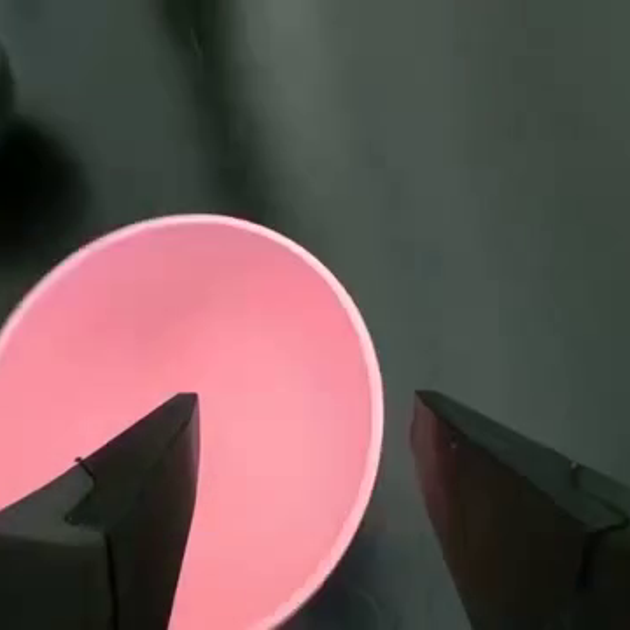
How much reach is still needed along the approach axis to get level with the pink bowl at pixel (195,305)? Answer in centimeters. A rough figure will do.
14 cm
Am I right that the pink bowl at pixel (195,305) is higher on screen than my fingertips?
Yes
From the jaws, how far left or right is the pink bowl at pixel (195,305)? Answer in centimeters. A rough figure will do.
Left by 3 cm
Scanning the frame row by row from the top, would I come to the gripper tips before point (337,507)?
Yes
